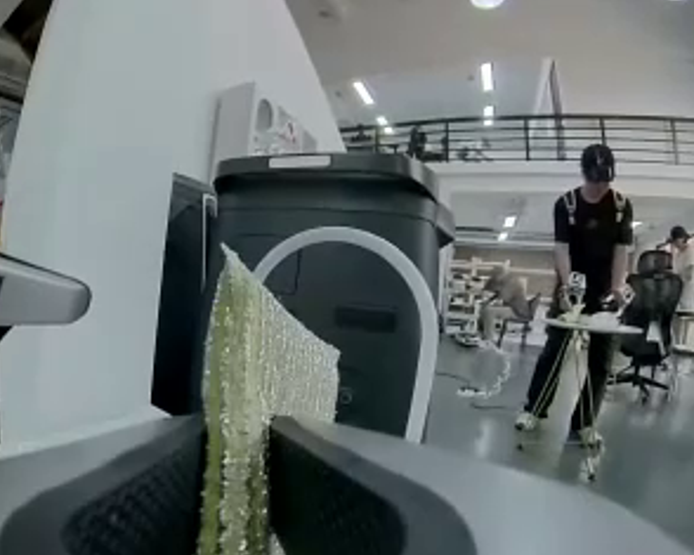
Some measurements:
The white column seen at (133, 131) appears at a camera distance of 525 millimetres.
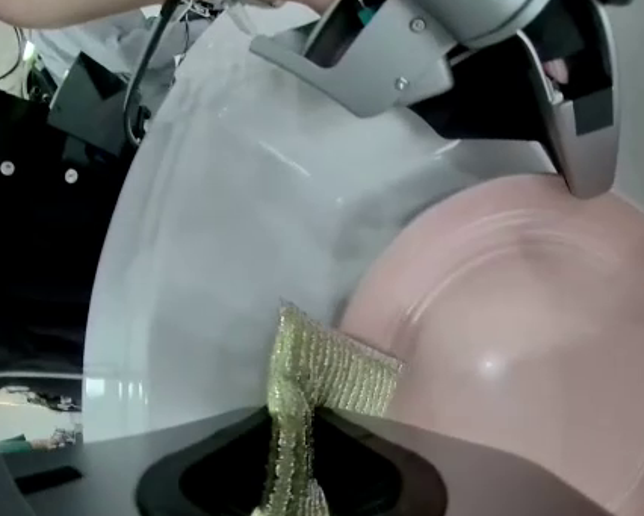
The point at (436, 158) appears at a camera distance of 175 millimetres.
